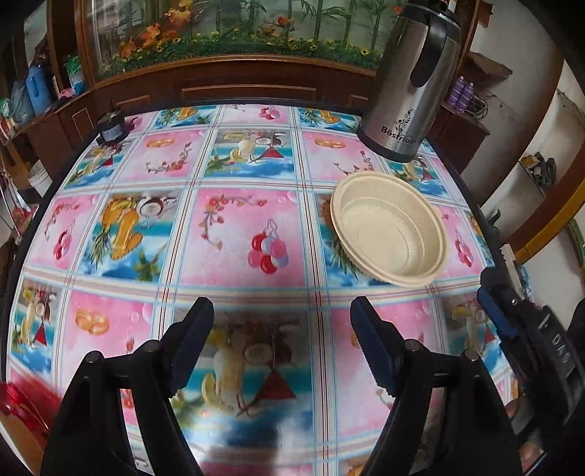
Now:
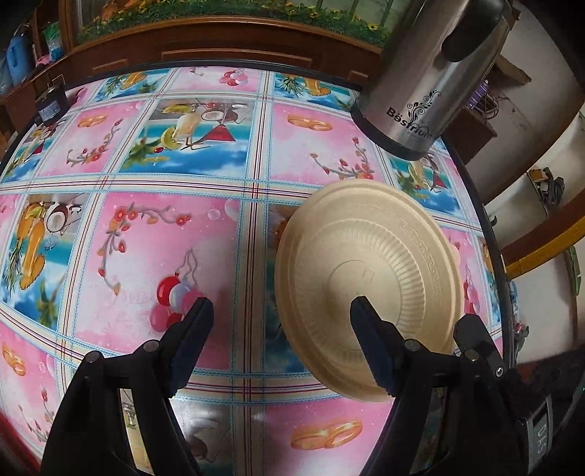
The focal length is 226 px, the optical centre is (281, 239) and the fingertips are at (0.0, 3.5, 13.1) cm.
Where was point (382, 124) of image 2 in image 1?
[380, 138]
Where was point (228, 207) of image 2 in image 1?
[289, 195]
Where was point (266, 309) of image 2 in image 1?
[323, 249]
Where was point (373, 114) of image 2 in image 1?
[372, 132]
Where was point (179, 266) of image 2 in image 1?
[265, 228]
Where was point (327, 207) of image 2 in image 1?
[351, 187]
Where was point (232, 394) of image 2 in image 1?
[309, 303]
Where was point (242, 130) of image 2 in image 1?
[287, 150]
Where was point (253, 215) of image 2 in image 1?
[305, 199]
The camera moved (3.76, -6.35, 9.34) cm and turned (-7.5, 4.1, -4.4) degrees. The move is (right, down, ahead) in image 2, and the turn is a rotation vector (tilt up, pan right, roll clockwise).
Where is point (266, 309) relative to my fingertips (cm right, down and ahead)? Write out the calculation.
Same point in image 1: (323, 249)
Lens distortion: small
Without the rotation = (323, 249) rotated by (7.5, -4.1, 4.4) degrees = (307, 222)
Shift in y = 222 - 309 = -87 px
Pixels from centre = 222 - 239 = -17 px
Depth = (focal length * move down - pixels from centre * move ahead) / shift = (226 * (-6.35) - (-17) * 9.34) / (-87) = (-1435.1 - (-158.78)) / (-87) = -1276.32 / (-87) = 14.7 cm
Right of the camera = (x - centre x) * depth / focal length = (266 - 281) * 14.7 / 226 = -1.0 cm
Down from the camera = (y - centre y) * depth / focal length = (309 - 239) * 14.7 / 226 = 4.6 cm
Offset = (right, down, depth) - fingertips = (-1.0, 4.6, 14.7) - (0.0, 3.5, 13.1) = (-1.0, 1.1, 1.6) cm
Would closing now pinch that exact spot? maybe
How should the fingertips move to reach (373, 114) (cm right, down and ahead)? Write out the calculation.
Same point in image 1: (372, 132)
Lens distortion: too large to triangulate
Estimated depth ~ 22.6 cm
Right of the camera ~ 11.1 cm
Down from the camera ~ -15.1 cm
Offset = (right, down, depth) - fingertips = (11.1, -15.1, 22.6) - (0.0, 3.5, 13.1) = (11.1, -18.6, 9.5) cm
Would closing now pinch that exact spot? no
